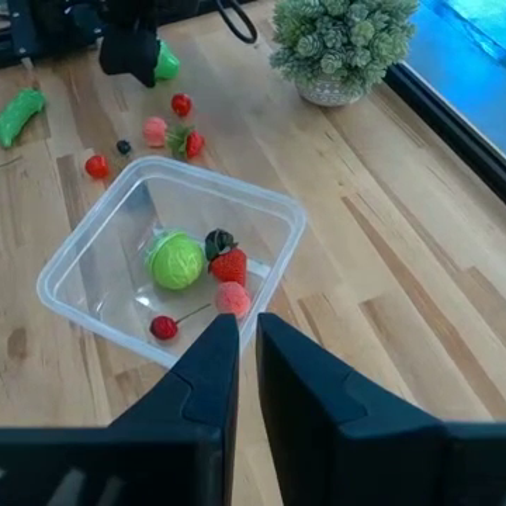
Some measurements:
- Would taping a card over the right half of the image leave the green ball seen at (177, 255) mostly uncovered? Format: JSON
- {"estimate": "yes"}
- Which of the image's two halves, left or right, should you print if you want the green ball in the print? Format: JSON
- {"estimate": "left"}
